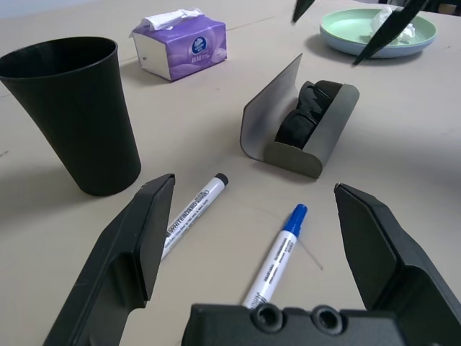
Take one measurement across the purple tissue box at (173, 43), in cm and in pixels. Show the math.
Physical size ~ 15.3 cm
Endpoints: (137, 56), (225, 27)
Size in pixels = sqrt((225 - 137)**2 + (56 - 27)**2) = 93 px
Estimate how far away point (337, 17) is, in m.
0.565
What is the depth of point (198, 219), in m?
0.241
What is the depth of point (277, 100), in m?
0.356
